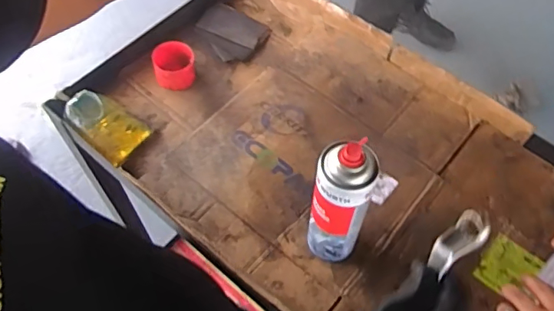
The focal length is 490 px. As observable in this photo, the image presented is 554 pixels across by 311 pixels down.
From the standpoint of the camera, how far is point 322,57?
2.798 ft

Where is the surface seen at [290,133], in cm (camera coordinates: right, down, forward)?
(2.1, -3.5, 77.7)

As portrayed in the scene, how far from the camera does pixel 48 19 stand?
1.177 ft

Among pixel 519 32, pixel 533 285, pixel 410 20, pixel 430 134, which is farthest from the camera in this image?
pixel 519 32

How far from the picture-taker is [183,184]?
736 millimetres

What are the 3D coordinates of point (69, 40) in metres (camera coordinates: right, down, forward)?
(-1.076, -0.595, 2.553)

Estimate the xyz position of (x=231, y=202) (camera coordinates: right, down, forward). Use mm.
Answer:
(-67, 69, 719)

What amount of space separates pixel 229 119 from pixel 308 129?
12.9 centimetres

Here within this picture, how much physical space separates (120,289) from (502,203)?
21.42 inches

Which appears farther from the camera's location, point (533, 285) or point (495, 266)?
point (495, 266)

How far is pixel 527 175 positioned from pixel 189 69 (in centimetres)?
54.9

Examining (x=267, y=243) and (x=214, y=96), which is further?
(x=214, y=96)

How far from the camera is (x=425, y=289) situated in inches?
14.07

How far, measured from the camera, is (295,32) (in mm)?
907

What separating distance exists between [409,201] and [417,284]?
0.38 m

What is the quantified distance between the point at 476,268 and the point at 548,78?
139.0 cm

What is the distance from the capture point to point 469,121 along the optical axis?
780mm

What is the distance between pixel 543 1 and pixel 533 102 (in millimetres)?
487

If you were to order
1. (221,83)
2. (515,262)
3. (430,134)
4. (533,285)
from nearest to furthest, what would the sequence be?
(533,285), (515,262), (430,134), (221,83)

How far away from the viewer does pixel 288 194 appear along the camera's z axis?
0.72 m

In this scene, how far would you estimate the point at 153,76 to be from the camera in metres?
0.85

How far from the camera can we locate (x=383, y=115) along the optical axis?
2.625ft

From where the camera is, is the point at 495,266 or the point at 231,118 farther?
the point at 231,118
